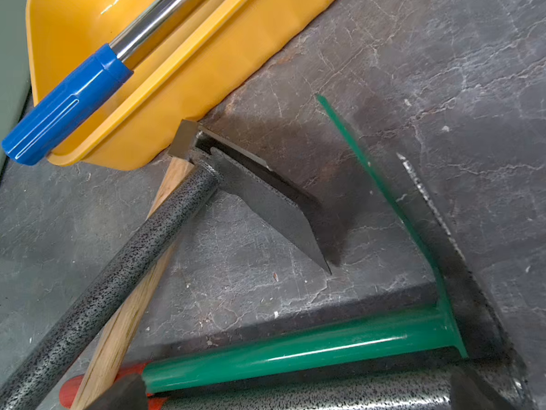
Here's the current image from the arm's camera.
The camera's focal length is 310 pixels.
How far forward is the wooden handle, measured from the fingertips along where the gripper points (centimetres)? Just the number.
11.6
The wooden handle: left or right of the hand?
left
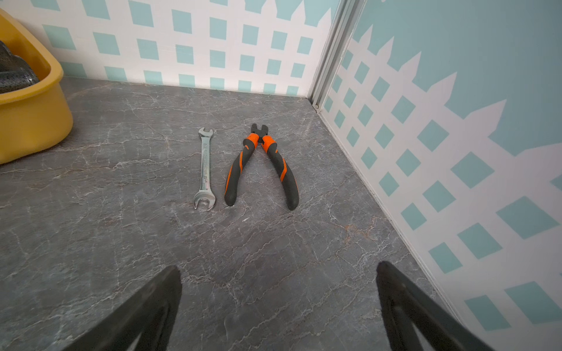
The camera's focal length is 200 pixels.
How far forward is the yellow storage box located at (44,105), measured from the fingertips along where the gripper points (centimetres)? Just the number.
13.8
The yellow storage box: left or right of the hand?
left
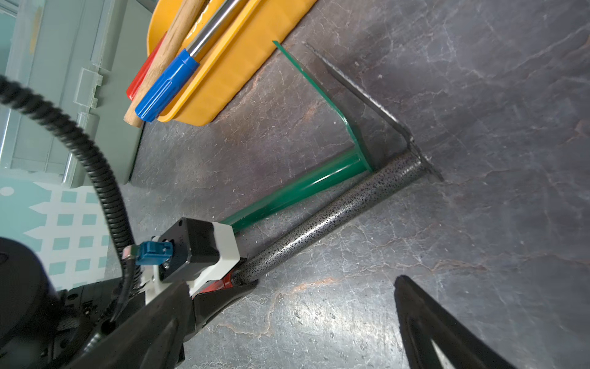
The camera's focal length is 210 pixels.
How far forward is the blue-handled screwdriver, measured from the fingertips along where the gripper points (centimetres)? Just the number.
24.1
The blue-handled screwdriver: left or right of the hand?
left
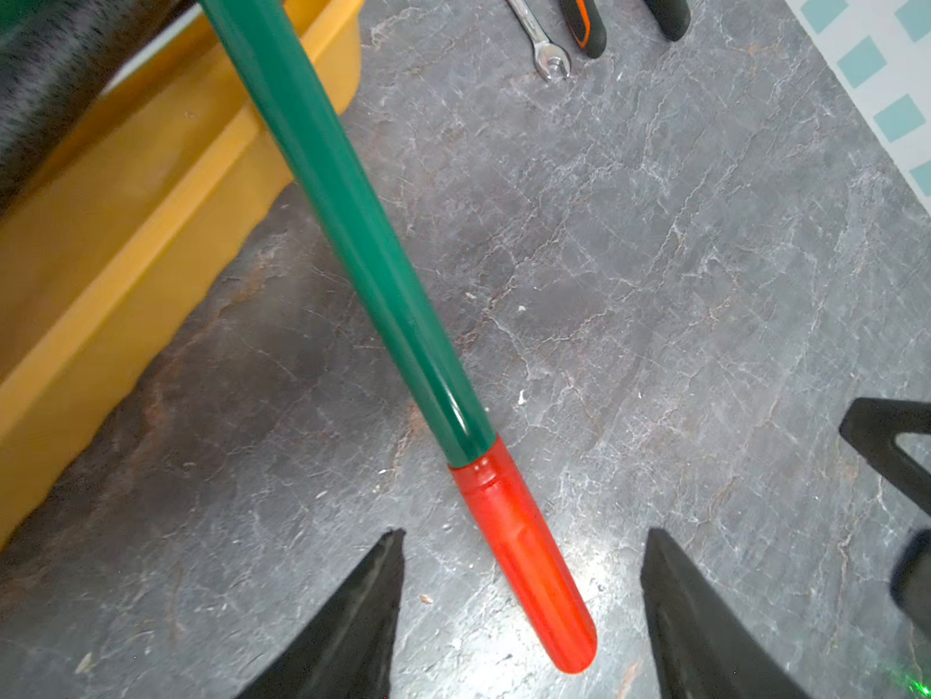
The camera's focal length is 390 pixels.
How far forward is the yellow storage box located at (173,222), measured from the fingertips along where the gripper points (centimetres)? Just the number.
6.1
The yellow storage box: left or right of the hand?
left
